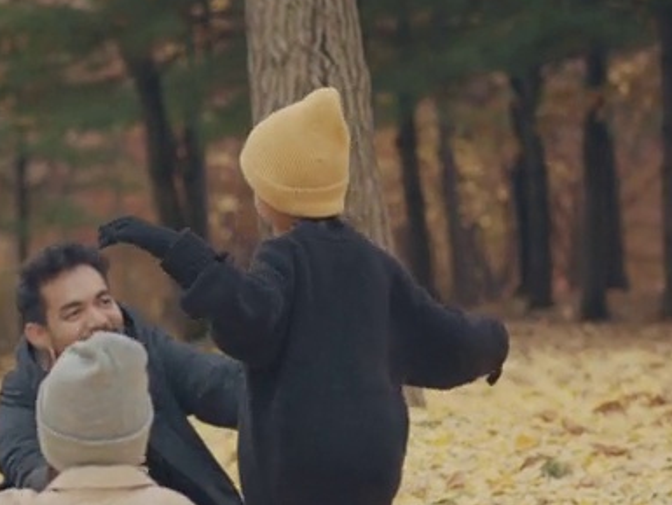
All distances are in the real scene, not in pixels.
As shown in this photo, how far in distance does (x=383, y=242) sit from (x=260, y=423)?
4061mm

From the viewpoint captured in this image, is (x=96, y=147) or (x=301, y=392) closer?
(x=301, y=392)

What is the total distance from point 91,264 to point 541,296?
62.2ft

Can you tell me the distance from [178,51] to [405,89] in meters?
2.48

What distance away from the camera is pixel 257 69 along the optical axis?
9452 mm

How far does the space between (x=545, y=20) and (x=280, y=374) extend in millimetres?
13841

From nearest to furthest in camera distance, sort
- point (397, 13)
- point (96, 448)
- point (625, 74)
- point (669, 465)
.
point (96, 448), point (669, 465), point (397, 13), point (625, 74)

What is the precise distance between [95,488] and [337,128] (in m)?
1.91

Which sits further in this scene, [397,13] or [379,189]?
[397,13]

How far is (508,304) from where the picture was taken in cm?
2646

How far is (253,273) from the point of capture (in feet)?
18.0

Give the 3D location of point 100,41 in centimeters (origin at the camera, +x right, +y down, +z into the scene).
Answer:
(-239, -216, 1895)

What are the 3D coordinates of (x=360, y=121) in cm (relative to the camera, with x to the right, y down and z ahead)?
(11, -65, 938)

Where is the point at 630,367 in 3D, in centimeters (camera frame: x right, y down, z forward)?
(194, 77, 1291)

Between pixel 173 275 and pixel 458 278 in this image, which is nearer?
pixel 173 275

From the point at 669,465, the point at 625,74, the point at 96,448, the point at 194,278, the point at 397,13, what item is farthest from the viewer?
the point at 625,74

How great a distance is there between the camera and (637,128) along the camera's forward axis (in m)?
33.2

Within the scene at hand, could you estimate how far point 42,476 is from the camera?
4448 millimetres

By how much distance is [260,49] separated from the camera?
9.42 m

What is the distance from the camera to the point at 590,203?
866 inches

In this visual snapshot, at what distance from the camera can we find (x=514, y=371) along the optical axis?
13.1 meters

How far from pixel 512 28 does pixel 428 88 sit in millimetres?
1335

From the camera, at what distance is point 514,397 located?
11.1 meters
